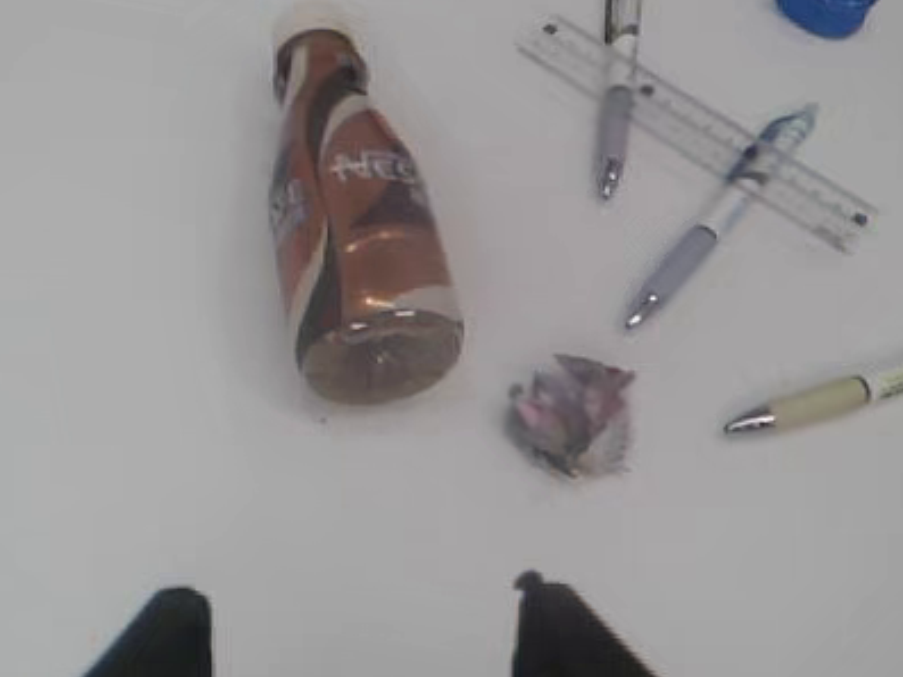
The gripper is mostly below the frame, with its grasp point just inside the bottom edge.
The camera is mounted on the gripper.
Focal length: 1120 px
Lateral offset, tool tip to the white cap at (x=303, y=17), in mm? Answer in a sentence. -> Compared with the fingertips, the white cap at (x=303, y=17) sits off to the side by 20mm left.
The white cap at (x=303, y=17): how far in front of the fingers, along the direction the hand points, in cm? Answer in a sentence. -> The along-axis distance from the fingertips to the white cap at (x=303, y=17) works out to 35.7cm.
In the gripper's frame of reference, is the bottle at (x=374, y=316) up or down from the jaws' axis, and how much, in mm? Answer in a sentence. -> The gripper's vertical error to the bottle at (x=374, y=316), expressed in its own frame, is 36mm down.
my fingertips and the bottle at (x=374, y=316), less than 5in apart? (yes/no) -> no
